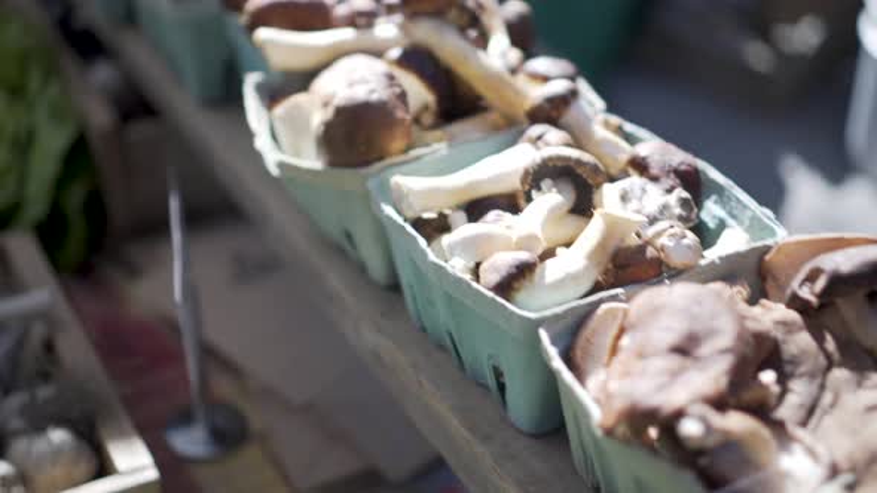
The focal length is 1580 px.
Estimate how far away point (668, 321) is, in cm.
47.2
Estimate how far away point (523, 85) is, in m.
0.616
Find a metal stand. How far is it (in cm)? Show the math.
Pixel: (201, 415)
Endpoints: (168, 168), (210, 459)
Apparent size = sqrt((210 - 168)**2 + (459 - 168)**2) = 294 px
Physical size ~ 13.8 cm
Distance = focal length * physical size / apparent size = 1580 * 13.8 / 294 = 74.2 cm
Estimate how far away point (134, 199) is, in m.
0.964
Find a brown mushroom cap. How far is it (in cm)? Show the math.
Pixel: (360, 112)
Endpoints: (351, 55), (367, 164)
Apparent size = sqrt((367 - 351)**2 + (164 - 55)**2) = 110 px
Physical size ~ 4.1 cm
Distance = focal length * physical size / apparent size = 1580 * 4.1 / 110 = 58.9 cm
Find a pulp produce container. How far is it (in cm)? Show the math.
Pixel: (512, 327)
Endpoints: (416, 321), (773, 220)
Apparent size = sqrt((773 - 416)**2 + (321 - 220)**2) = 371 px
Physical size ~ 12.8 cm
Distance = focal length * physical size / apparent size = 1580 * 12.8 / 371 = 54.5 cm
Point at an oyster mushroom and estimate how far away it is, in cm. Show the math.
Pixel: (675, 357)
Endpoints: (599, 422), (739, 300)
Apparent size = sqrt((739 - 599)**2 + (422 - 300)**2) = 186 px
Physical size ~ 5.4 cm
Distance = focal length * physical size / apparent size = 1580 * 5.4 / 186 = 45.9 cm
